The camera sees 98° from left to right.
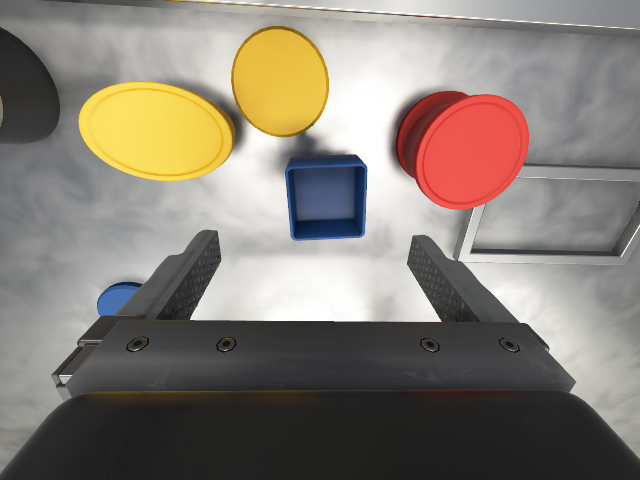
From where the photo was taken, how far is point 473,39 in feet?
0.833

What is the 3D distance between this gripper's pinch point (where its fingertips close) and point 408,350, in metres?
0.101

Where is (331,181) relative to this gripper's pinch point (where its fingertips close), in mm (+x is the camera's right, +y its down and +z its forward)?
(15, -68, 138)

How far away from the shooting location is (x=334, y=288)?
0.371 metres

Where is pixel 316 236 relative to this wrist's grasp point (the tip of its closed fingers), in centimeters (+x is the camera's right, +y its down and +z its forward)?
(-0.1, -0.8, 12.0)

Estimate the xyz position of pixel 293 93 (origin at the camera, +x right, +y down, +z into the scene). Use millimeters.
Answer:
(-24, -135, 258)

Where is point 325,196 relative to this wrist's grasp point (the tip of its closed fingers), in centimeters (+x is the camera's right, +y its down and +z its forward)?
(0.8, -5.3, 14.6)

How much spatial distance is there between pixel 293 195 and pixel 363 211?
81 millimetres

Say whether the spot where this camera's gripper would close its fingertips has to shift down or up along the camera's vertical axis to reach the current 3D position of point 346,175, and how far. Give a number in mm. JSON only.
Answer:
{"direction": "up", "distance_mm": 74}

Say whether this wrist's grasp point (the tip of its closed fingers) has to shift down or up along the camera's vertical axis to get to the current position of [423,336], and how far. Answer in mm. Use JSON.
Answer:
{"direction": "down", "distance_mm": 21}

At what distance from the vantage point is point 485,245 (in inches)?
13.79

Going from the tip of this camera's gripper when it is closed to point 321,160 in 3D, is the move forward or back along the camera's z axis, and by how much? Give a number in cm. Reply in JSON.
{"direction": "forward", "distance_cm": 10.3}

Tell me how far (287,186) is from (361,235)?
0.289ft

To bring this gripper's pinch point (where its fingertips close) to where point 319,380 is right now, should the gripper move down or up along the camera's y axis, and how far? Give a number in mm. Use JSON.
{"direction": "down", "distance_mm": 26}

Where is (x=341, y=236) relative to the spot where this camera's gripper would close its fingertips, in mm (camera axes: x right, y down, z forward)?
(24, -8, 119)

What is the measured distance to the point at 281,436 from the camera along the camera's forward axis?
0.161ft

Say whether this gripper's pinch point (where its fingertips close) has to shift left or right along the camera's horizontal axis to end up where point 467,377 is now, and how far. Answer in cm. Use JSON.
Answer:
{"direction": "right", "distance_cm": 3.5}

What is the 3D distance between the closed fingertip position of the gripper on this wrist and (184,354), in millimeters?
106

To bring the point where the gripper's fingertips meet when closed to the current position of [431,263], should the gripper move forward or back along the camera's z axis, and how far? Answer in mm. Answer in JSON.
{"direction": "back", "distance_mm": 26}

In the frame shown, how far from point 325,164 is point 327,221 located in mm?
82
